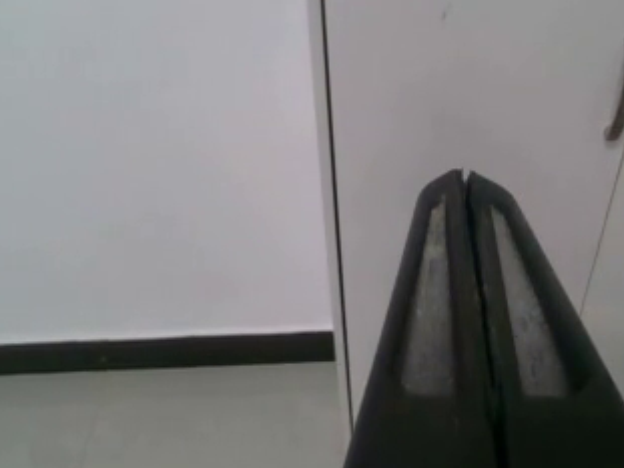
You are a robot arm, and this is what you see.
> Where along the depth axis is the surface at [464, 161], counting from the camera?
58.8 centimeters
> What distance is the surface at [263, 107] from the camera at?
92.0 centimeters
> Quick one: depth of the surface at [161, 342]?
123.3 centimeters
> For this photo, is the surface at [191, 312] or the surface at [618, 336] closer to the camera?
the surface at [618, 336]
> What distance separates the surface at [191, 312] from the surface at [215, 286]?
8.0 centimeters
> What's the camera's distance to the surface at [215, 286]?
115.6 centimeters
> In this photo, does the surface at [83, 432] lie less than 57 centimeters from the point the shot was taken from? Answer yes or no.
no
